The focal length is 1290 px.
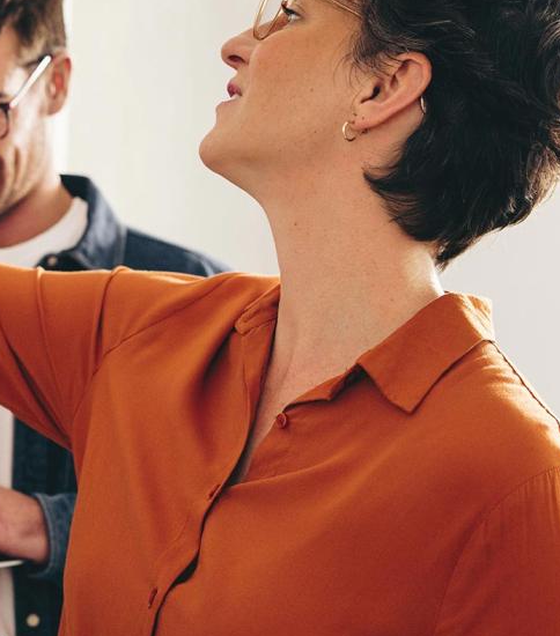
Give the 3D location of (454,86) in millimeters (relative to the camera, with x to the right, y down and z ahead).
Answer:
(170, -226, 1258)

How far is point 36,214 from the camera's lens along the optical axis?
1871 millimetres

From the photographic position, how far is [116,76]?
2735 millimetres

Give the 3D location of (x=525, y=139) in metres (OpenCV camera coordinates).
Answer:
(0.24, -0.17, 1.26)

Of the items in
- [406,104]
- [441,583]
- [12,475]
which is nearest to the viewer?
[441,583]

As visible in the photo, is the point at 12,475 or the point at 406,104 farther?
the point at 12,475

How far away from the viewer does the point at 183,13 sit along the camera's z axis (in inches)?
114

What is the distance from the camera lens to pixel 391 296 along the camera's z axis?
1256 mm

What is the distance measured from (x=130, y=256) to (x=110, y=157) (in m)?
0.85

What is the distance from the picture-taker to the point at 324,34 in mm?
1298

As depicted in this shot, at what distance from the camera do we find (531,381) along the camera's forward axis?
10.3 ft

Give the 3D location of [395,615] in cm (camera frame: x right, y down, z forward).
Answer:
(9, 24, 107)

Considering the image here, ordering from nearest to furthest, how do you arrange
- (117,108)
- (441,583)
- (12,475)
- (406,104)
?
(441,583) → (406,104) → (12,475) → (117,108)

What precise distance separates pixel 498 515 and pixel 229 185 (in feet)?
6.57

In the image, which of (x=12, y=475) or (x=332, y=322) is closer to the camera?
(x=332, y=322)

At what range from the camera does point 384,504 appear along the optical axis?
3.57 feet

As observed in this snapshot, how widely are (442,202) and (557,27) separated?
0.66 ft

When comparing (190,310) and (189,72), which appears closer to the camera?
(190,310)

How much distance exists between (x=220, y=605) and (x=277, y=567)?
0.06m

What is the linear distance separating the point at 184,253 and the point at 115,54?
3.20 feet

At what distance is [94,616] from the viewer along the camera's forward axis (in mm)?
1209

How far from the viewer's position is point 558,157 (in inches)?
50.7

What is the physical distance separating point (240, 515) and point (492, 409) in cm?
24
